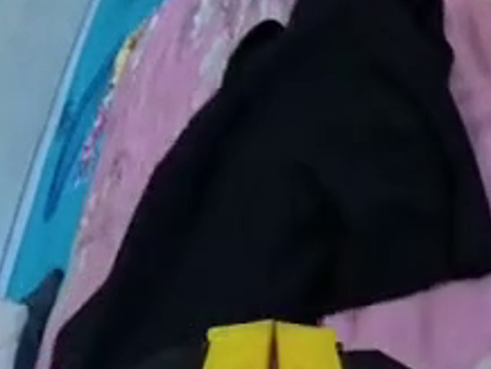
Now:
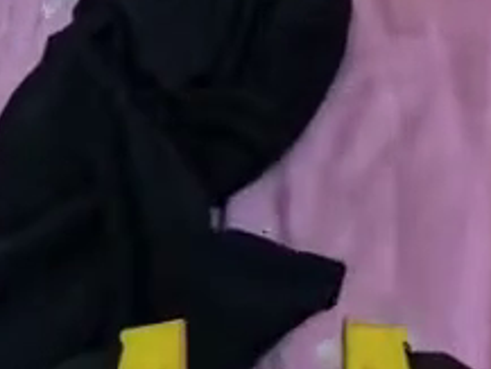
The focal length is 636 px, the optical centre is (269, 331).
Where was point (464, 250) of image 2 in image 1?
out of view
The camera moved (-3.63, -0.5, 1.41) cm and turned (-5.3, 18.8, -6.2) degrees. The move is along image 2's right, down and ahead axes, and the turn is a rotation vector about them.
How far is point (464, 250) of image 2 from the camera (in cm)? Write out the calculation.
Same point in image 1: out of view, so can't triangulate
Depth ≈ 25.0 cm
